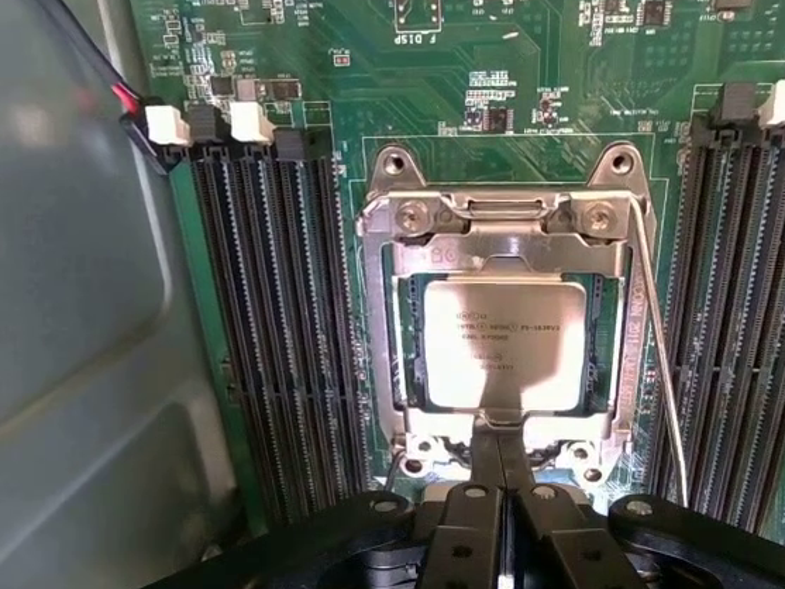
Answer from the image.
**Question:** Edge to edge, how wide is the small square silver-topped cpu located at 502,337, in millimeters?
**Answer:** ~43 millimeters.

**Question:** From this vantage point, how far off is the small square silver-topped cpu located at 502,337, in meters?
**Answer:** ~0.149 meters.

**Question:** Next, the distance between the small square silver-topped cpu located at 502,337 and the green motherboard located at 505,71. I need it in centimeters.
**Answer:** ~6.7 centimeters.

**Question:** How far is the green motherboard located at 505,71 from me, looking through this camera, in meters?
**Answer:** ~0.131 meters.

